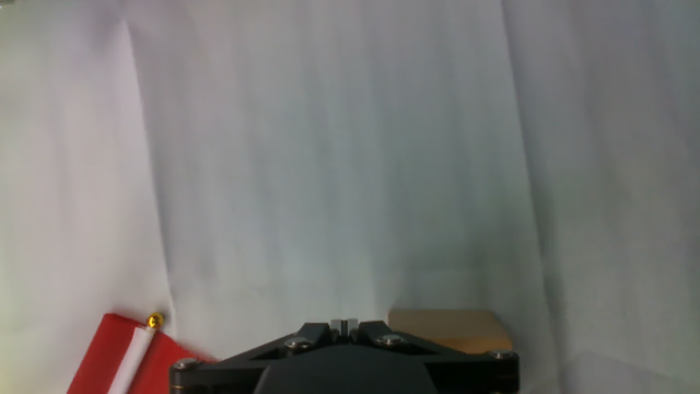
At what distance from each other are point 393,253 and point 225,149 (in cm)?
11.7

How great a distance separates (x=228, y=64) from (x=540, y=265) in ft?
0.716

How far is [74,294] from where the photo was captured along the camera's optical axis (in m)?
0.296

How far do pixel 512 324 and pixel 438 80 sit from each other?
0.486 feet

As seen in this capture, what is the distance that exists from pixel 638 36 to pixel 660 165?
0.246 ft

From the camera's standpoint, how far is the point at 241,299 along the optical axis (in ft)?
0.964

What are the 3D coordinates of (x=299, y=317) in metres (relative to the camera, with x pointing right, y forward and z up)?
(-0.032, 0.292, -0.074)

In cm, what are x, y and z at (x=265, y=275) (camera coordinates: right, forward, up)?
(-5.2, 29.3, -4.9)

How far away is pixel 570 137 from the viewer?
28.6 centimetres

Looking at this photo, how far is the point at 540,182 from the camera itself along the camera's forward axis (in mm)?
287

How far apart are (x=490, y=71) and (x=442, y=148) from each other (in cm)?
5.2

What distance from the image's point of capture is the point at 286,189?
0.964 ft

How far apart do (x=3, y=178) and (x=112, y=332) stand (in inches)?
4.49

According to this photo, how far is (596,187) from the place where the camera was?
0.285m

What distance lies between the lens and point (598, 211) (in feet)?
0.934

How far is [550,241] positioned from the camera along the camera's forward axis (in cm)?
28.6

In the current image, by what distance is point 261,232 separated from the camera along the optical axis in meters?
0.294

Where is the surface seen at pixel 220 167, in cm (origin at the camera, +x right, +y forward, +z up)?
(-7.9, 29.5, 1.5)
